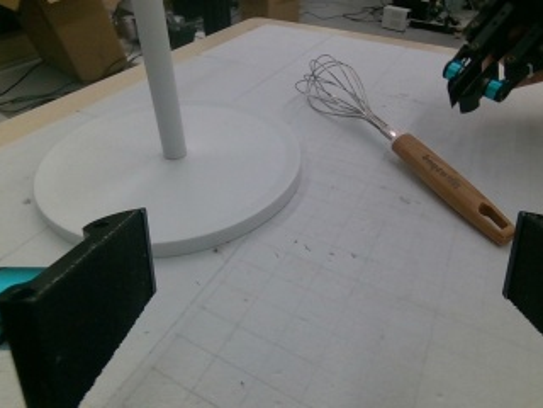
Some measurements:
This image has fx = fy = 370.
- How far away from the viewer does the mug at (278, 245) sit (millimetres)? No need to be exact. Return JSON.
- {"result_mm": null}
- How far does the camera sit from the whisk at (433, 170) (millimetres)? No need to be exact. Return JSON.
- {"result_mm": 278}
